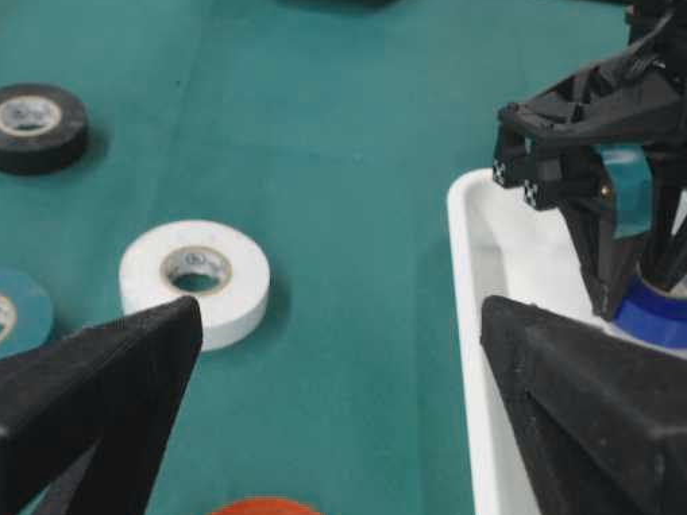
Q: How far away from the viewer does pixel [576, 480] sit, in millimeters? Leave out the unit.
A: 123
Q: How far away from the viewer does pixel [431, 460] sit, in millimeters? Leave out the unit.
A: 404
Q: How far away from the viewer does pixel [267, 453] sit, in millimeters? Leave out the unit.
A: 395
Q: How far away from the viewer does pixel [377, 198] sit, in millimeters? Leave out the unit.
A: 528
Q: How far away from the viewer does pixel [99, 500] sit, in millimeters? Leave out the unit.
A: 122
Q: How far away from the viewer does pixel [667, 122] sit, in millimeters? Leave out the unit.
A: 372
